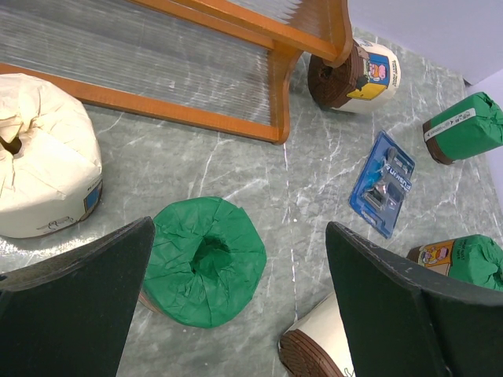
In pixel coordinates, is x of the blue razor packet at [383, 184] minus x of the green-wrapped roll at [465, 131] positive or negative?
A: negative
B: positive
A
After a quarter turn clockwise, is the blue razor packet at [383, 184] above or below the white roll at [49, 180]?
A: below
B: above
A
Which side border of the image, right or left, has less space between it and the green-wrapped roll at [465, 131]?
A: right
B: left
A
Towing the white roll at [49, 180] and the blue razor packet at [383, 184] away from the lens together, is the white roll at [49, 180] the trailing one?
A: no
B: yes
B
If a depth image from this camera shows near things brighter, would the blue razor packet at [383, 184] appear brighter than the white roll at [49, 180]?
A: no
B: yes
A
